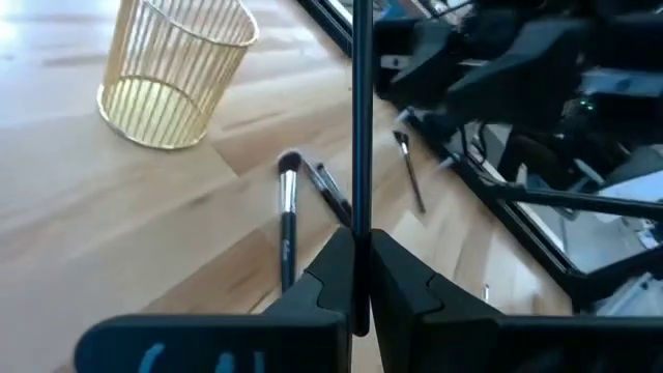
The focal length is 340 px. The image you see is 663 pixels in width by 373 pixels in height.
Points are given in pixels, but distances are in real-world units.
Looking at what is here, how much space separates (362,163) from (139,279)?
16.7 cm

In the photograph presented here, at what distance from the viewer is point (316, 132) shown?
15.22 inches

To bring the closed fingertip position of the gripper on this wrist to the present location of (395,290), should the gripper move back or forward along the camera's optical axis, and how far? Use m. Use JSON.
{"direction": "back", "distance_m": 0.038}

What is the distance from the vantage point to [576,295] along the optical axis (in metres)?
0.543

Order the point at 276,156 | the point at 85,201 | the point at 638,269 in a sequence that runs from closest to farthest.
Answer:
the point at 85,201 < the point at 276,156 < the point at 638,269

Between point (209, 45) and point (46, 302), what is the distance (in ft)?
0.520

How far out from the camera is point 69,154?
0.686ft

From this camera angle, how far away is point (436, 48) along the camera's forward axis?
205 millimetres

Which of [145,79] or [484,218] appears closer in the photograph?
[145,79]

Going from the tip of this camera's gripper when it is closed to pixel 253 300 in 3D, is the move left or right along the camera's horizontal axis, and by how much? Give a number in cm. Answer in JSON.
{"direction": "left", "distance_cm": 6.5}

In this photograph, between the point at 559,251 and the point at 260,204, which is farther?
the point at 559,251

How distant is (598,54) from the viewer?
0.571 ft

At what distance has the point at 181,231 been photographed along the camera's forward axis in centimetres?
22.4

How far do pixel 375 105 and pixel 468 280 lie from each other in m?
0.289

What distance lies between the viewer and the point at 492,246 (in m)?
0.489

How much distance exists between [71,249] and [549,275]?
2.084 feet

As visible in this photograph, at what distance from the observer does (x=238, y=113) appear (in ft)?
1.067

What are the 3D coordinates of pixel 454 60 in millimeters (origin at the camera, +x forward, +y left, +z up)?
(220, -79, 85)

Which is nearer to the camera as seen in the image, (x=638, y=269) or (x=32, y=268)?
(x=32, y=268)

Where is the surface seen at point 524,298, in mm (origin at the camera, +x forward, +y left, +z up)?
(456, -261, -150)

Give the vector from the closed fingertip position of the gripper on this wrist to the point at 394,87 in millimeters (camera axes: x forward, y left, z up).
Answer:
(66, -21, 73)

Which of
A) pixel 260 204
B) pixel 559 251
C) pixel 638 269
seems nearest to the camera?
pixel 260 204

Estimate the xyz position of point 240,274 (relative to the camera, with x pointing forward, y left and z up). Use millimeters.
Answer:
(232, 65, -59)

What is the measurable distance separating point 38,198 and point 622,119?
325 mm

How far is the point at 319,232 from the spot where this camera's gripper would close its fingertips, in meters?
0.193

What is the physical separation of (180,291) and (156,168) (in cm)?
9.2

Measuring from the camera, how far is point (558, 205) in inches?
20.08
